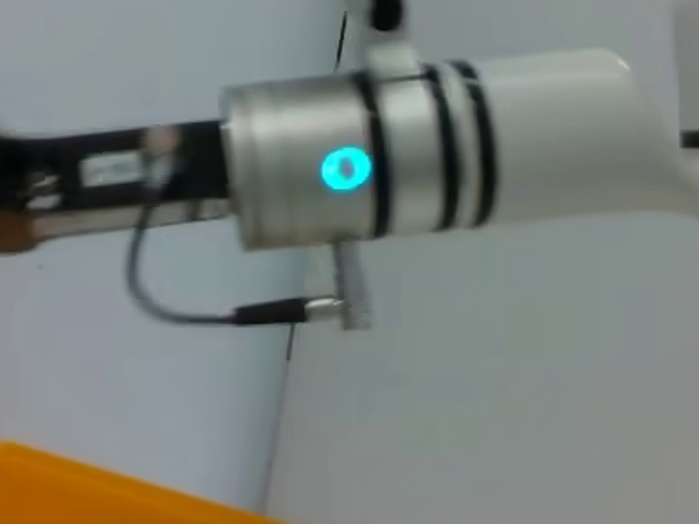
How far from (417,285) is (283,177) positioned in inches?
19.84

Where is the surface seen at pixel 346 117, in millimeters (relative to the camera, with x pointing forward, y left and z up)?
(345, 1, 45)

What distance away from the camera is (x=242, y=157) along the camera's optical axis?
0.341m

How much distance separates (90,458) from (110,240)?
0.134m

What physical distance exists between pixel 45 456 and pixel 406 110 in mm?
307

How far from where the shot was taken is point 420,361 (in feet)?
2.735

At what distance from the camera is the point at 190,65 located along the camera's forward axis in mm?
683

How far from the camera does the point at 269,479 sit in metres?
0.877

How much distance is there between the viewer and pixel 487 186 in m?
0.349

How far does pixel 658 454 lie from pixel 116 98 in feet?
1.413

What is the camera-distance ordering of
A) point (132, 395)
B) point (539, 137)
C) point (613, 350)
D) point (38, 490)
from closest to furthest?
point (539, 137) < point (38, 490) < point (132, 395) < point (613, 350)

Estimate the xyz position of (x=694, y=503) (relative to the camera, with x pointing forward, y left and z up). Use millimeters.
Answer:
(754, -225, -158)

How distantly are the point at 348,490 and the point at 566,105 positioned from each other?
0.555 metres

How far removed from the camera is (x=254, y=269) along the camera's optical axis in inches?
31.84

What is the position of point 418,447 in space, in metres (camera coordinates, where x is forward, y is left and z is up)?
(0.829, -0.051, -0.138)

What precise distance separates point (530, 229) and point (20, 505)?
1.377ft

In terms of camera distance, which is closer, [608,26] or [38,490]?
[38,490]

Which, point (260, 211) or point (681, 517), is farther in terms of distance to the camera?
point (681, 517)

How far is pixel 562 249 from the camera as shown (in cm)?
79.9

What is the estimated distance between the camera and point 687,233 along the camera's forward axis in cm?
76.9

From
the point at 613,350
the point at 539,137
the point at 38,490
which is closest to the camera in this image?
the point at 539,137

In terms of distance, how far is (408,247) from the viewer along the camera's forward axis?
0.845 metres
